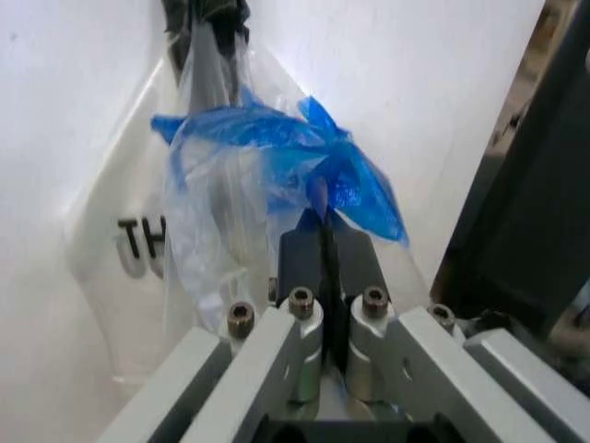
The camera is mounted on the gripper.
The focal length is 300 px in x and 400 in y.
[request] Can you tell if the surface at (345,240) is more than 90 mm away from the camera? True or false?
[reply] true
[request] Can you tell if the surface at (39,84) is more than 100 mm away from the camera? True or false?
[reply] true
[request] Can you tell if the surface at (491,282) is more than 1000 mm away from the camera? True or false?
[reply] false
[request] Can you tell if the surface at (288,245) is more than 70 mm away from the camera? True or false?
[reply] true
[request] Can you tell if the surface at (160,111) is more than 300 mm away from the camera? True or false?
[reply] false
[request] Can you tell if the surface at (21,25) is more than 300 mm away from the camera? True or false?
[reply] false
